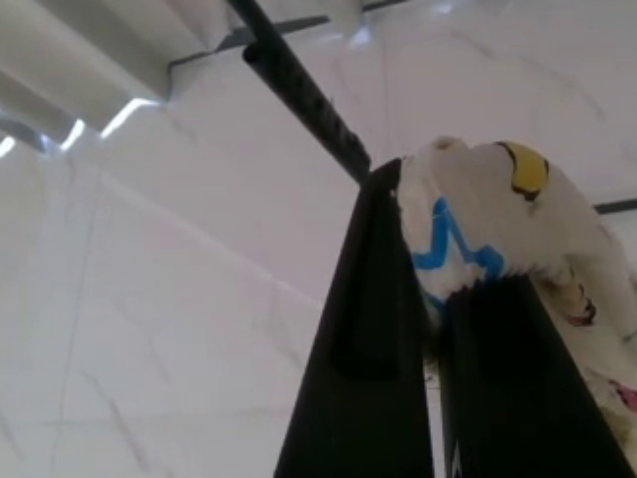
Need to know how much deeper the surface at (28, 317) is than the surface at (93, 465). No need to be exact.
0.2 meters.
Need to know how much deeper the surface at (109, 134) is than the surface at (136, 473).
A) 0.2 meters B) 0.4 meters
B
How far apart, point to point, are the surface at (109, 134) and the surface at (28, 317)?
A) 0.5 meters B) 1.1 meters C) 0.3 meters D) 0.8 meters
A
distance from camera to the surface at (138, 270)?
A) 1.5 meters B) 0.7 meters C) 1.0 meters
A
The surface at (36, 435) is how far from the camera?
A) 2.6 meters B) 1.5 meters C) 0.9 meters
B
Distance between the surface at (32, 313) and the surface at (138, 270) please
No need to be exact.
0.3 meters.
Let me know whether the surface at (32, 313) is farther from the camera than 4 meters.
A) Yes B) No
B
If I drew a straight line from the surface at (93, 465) to the surface at (136, 473), how long would it be? No need to be exact.
0.1 meters.
